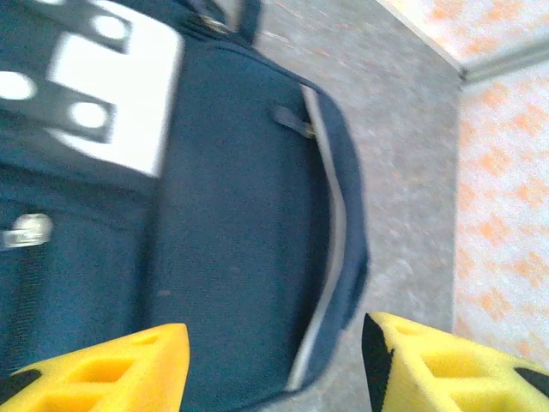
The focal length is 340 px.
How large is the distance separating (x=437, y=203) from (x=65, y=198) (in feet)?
1.919

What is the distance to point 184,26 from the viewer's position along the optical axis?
0.756ft

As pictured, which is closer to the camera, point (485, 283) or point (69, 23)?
point (69, 23)

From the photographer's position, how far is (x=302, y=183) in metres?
0.270

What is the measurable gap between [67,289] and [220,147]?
119mm

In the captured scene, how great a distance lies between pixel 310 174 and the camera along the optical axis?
271 mm

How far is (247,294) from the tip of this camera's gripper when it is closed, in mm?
131

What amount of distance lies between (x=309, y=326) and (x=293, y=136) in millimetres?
146

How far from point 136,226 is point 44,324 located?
6.2 centimetres

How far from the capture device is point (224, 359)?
0.666ft

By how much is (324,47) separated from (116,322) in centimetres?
40.5

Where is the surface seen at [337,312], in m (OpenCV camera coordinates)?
(0.048, 0.076, 0.241)

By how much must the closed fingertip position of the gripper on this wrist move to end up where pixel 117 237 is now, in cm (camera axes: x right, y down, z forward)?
(-8.1, -1.9, 8.2)

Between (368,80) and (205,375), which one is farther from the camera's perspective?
(368,80)

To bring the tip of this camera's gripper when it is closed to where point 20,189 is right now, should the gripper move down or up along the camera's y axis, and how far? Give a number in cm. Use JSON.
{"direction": "up", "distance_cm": 4.3}

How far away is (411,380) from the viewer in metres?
0.062

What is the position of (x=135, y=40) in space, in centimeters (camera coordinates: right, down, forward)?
(-8.1, -10.0, 20.2)

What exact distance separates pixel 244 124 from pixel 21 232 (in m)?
0.144

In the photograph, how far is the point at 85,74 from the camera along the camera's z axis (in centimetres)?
17.8

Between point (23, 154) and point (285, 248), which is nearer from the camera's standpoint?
point (23, 154)

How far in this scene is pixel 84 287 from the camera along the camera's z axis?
16.6 cm

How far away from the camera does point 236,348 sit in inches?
8.27

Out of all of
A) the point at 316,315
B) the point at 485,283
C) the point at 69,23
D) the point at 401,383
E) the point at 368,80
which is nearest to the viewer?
the point at 401,383

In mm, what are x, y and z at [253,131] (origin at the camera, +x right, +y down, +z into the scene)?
(-12, -54, 241)

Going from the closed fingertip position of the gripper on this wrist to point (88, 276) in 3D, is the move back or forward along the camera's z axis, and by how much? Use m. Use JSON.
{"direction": "forward", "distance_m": 0.073}

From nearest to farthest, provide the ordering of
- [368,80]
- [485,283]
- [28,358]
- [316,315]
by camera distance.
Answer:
1. [28,358]
2. [316,315]
3. [368,80]
4. [485,283]

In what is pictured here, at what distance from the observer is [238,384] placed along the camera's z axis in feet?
0.679
